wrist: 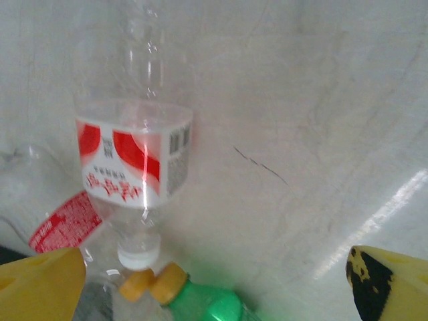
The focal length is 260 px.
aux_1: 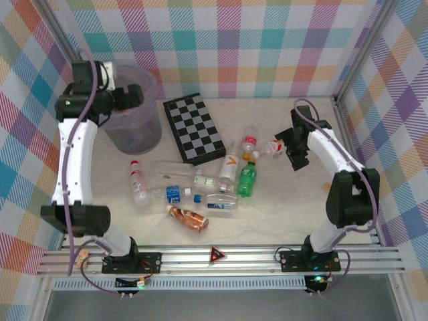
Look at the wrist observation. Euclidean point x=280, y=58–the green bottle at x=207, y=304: 7 inches.
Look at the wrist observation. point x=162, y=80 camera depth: 7 inches.
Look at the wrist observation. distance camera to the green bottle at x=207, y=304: 8 inches.
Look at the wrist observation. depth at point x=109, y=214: 6 inches.
